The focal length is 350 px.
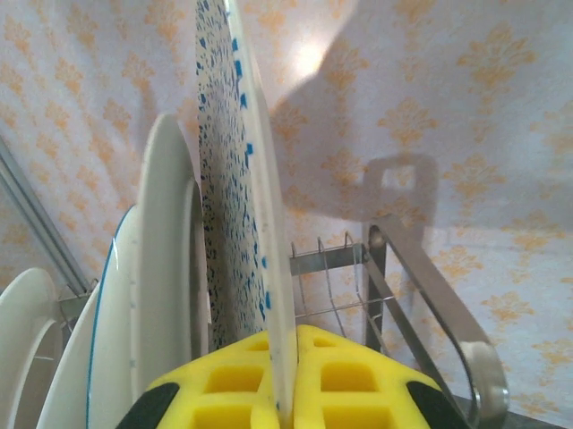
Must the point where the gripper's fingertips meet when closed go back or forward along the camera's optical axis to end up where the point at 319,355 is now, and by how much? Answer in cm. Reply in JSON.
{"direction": "back", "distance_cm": 2.0}

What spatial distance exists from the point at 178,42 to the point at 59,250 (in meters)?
0.658

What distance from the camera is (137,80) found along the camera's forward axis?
48.3 cm

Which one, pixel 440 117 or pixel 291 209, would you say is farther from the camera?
pixel 291 209

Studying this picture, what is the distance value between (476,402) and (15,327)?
0.288 meters

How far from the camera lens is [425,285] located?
0.258 metres

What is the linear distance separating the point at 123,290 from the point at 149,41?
384 millimetres

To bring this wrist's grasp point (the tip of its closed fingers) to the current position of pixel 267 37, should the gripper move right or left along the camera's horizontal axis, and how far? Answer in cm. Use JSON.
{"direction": "left", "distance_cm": 2.5}

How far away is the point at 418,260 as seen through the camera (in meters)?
0.280

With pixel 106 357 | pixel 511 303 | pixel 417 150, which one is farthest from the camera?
pixel 511 303

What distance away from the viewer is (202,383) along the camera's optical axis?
6.3 centimetres

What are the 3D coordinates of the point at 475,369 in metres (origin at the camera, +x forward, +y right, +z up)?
(0.212, 0.114, -0.097)

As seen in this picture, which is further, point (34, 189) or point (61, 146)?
point (34, 189)

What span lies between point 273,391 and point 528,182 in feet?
1.286

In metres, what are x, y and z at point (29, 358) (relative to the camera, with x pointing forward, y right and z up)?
(0.226, -0.170, -0.096)

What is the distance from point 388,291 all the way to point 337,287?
21.0 cm

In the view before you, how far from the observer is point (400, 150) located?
392 mm

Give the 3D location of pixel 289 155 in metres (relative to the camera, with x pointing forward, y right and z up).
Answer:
(0.453, -0.001, 0.073)

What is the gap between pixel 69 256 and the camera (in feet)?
2.800

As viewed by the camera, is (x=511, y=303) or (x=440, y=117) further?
(x=511, y=303)

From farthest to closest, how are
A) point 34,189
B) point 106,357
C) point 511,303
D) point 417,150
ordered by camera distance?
1. point 34,189
2. point 511,303
3. point 417,150
4. point 106,357

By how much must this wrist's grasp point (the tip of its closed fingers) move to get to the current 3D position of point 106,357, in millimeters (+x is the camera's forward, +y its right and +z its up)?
(63, -83, -30)

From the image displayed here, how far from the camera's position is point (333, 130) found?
1.344 feet

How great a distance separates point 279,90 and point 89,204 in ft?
1.673

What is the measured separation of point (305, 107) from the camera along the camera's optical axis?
408 mm

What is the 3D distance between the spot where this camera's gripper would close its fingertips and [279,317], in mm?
38

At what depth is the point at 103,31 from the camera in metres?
0.459
